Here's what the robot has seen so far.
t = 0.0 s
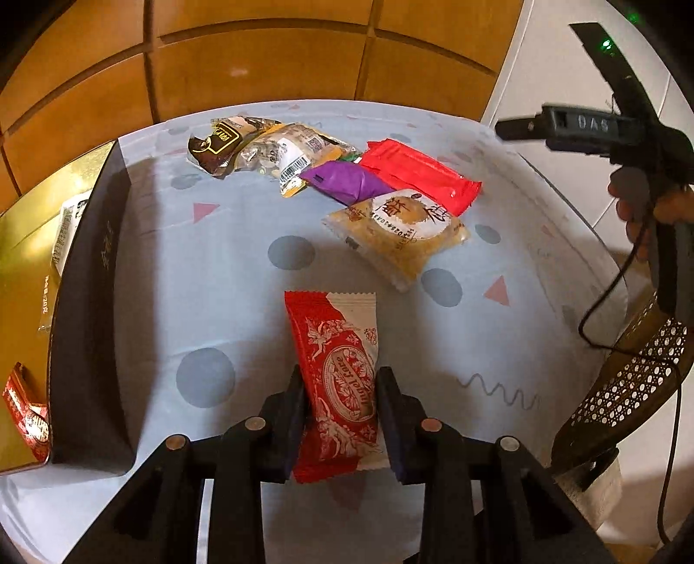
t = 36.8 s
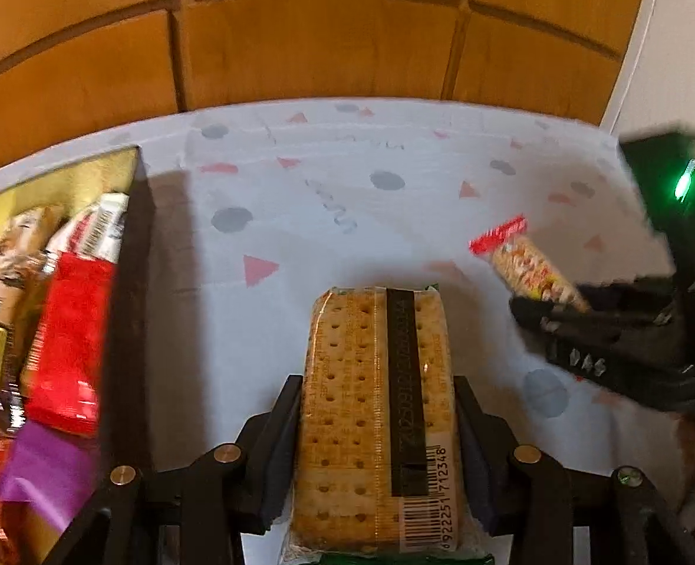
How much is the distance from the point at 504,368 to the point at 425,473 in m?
0.123
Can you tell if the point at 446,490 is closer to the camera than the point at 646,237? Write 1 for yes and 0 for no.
1
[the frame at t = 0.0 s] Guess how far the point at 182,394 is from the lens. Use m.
0.109
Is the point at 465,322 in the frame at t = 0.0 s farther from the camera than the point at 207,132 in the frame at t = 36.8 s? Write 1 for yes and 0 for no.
0
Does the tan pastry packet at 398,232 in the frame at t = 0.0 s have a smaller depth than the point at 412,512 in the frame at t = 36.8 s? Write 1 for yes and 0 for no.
0
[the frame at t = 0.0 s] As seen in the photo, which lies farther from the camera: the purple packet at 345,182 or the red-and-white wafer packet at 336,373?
purple packet
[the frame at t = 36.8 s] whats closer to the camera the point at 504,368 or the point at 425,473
point at 425,473
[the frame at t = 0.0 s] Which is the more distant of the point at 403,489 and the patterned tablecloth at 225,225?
patterned tablecloth at 225,225
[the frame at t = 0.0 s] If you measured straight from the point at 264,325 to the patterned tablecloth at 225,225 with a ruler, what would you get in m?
0.089
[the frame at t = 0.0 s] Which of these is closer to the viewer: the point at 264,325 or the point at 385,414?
point at 385,414
